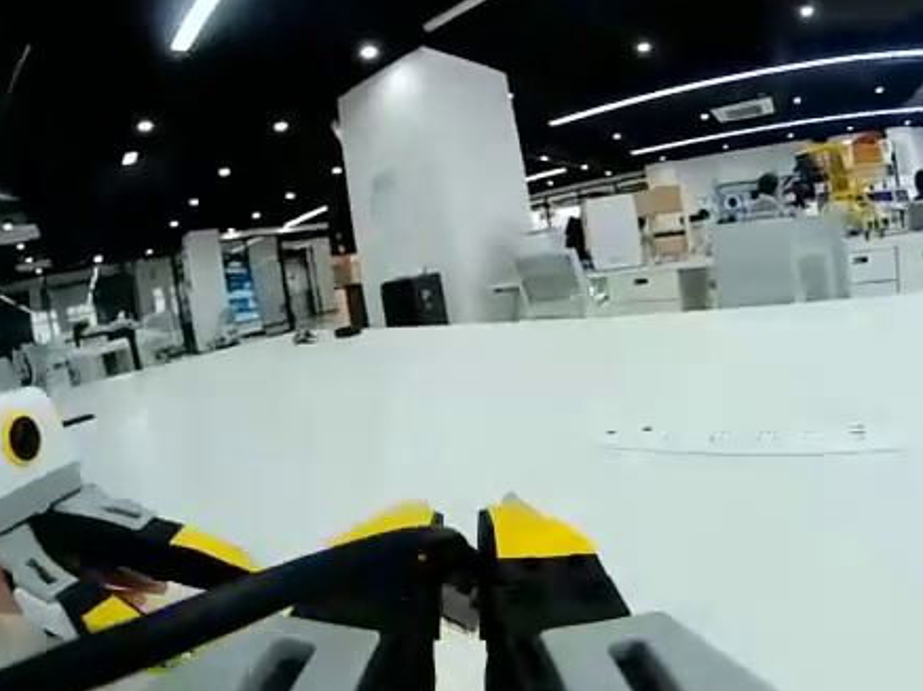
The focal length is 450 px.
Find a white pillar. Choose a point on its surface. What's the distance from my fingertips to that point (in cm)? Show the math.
Where the fingertips would meet: at (494, 475), depth ~ 12.8 cm
White pillar: at (436, 176), depth ~ 299.0 cm
Ahead = object depth - fingertip depth = 299.0 - 12.8 = 286.2 cm
Right of the fingertips ~ -15.6 cm
Down from the fingertips ~ -85.3 cm
Total distance = sqrt(ahead**2 + right**2 + down**2) = sqrt(286.2**2 + (-15.6)**2 + (-85.3)**2) = 299.0 cm
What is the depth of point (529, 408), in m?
0.498
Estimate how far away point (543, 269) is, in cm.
261.0
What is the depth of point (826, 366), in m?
0.375
